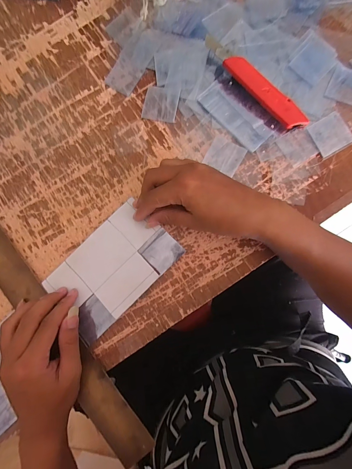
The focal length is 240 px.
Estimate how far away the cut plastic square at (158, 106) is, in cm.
34.5
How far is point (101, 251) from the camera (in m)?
0.317
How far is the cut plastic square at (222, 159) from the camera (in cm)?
33.3
